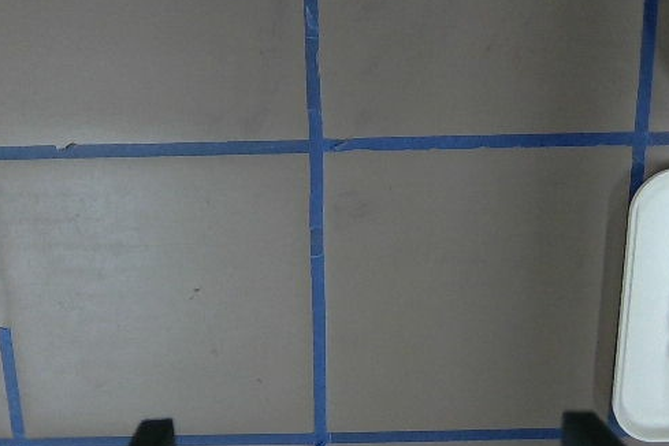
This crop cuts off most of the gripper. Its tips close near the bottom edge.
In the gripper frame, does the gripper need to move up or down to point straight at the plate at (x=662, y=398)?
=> Down.
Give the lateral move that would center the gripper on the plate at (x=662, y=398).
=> 26.3 centimeters right.
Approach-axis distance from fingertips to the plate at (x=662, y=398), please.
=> 33.5 centimeters.
